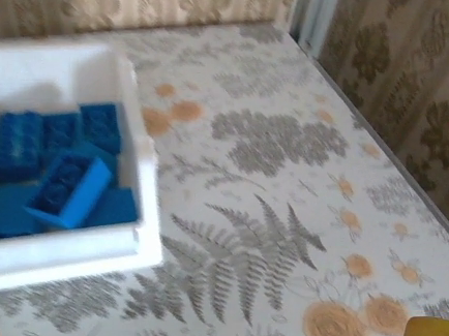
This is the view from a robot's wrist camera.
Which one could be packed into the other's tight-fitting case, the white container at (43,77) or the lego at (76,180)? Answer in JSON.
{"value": "the lego"}
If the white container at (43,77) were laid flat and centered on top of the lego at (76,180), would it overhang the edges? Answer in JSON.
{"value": "yes"}
